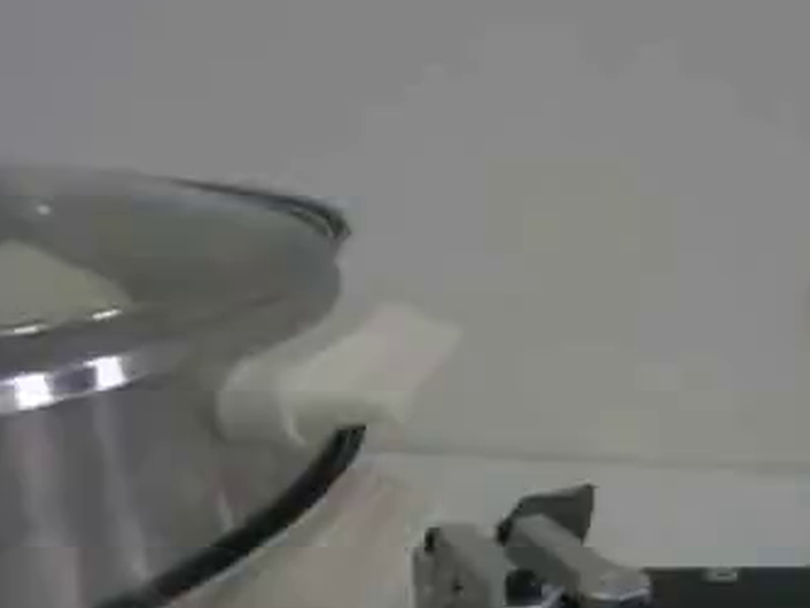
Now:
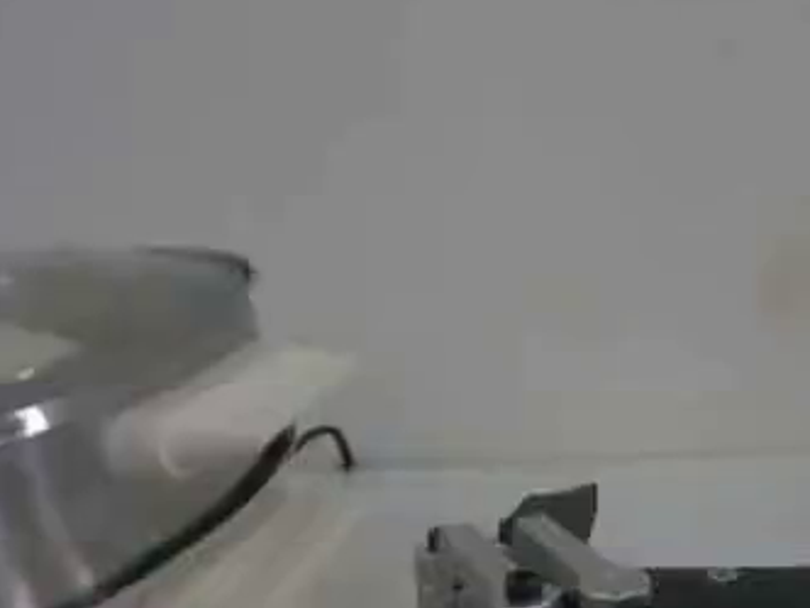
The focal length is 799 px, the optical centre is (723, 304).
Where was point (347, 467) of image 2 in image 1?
hidden
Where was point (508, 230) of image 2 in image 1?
[553, 215]
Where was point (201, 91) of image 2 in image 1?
[236, 25]
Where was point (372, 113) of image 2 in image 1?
[424, 73]
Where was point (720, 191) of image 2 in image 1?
[781, 200]
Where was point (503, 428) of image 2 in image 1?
[516, 423]
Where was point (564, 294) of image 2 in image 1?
[603, 288]
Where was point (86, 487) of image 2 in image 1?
[194, 447]
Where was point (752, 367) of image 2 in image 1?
[787, 384]
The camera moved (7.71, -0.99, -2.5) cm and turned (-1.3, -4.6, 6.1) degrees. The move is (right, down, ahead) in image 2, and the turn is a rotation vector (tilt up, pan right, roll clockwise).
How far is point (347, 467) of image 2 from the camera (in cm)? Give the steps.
In image 1: hidden, so can't triangulate
Depth: about 63.1 cm
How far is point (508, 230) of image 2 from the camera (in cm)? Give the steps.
In image 1: (553, 215)
Lens distortion: small
Corrected for the turn = (553, 215) rotated by (1.3, 4.6, -6.1) degrees = (609, 213)
Shift in x = 609 - 508 = 101 px
Pixels from centre = 609 - 723 = -114 px
Depth = (focal length * move right - pixels from centre * move ahead) / shift = (799 * 7.71 - (-114) * (-2.5)) / 101 = (6160.29 - 285) / 101 = 5875.29 / 101 = 58.2 cm
